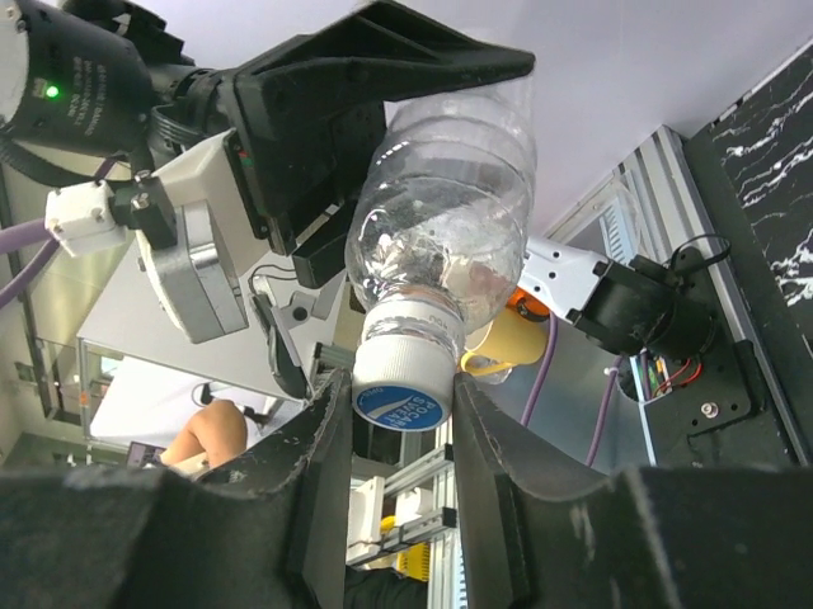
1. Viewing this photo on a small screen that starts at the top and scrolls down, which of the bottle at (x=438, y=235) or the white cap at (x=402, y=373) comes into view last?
the white cap
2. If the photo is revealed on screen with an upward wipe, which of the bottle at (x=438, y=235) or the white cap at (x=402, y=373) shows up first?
the white cap
